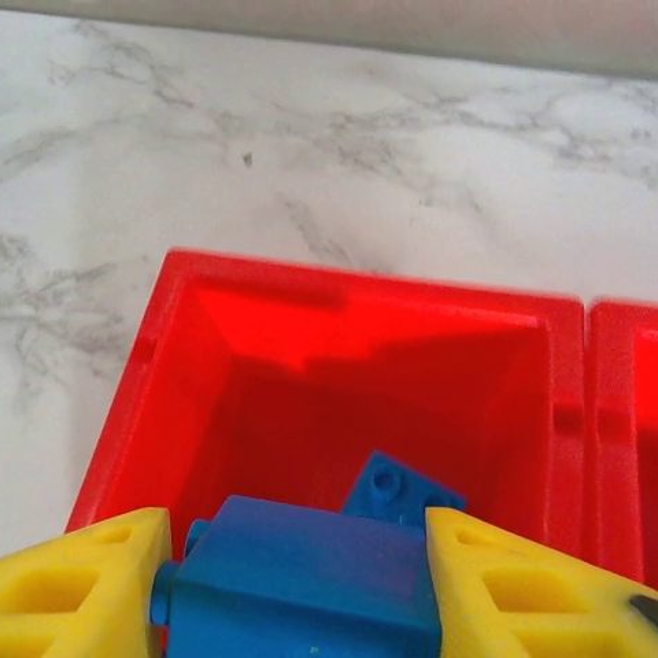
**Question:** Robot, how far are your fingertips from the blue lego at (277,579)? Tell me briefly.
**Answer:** The gap from the gripper tips to the blue lego at (277,579) is around 0.6 in.

